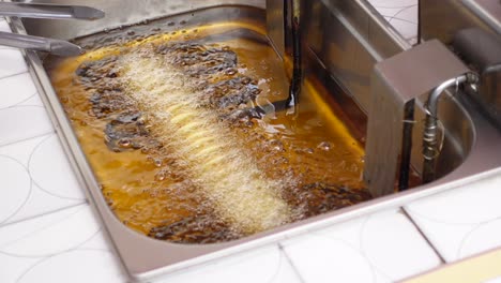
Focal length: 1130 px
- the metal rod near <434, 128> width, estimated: 1.1 centimetres
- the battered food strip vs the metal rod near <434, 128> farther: The battered food strip
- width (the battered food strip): 5.8 centimetres
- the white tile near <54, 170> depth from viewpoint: 103.4 centimetres
